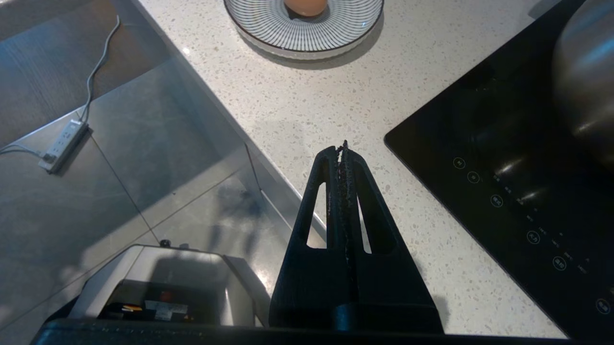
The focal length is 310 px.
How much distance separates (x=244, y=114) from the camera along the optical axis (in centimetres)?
32.6

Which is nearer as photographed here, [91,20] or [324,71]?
[324,71]

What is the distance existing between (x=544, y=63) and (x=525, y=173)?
0.152 m

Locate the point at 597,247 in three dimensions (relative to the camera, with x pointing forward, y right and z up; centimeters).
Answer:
(29.2, 27.3, -7.1)

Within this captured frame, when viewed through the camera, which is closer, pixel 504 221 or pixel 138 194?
pixel 504 221

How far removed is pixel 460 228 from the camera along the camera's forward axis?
296 millimetres

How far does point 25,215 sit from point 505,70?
1485 mm

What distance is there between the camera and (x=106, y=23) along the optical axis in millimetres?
1421

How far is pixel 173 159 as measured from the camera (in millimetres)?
1215

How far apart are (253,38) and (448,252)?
0.295m

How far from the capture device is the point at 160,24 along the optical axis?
359 mm

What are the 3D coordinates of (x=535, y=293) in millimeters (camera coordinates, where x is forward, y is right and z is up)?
(274, 201, -108)

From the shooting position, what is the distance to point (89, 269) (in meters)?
1.051

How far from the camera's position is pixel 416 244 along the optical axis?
0.955 ft

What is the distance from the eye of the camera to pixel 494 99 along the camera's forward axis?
0.343 meters

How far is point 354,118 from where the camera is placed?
1.090 feet

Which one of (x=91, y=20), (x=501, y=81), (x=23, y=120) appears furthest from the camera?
(x=91, y=20)

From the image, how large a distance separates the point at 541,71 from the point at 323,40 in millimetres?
258

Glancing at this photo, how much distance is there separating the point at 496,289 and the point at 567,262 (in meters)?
0.072

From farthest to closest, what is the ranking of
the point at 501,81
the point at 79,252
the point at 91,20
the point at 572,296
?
the point at 91,20
the point at 79,252
the point at 501,81
the point at 572,296

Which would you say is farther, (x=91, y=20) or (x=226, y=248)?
(x=91, y=20)

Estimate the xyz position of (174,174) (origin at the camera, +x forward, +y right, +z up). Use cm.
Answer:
(119.3, -51.7, -0.8)

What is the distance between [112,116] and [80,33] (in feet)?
1.583
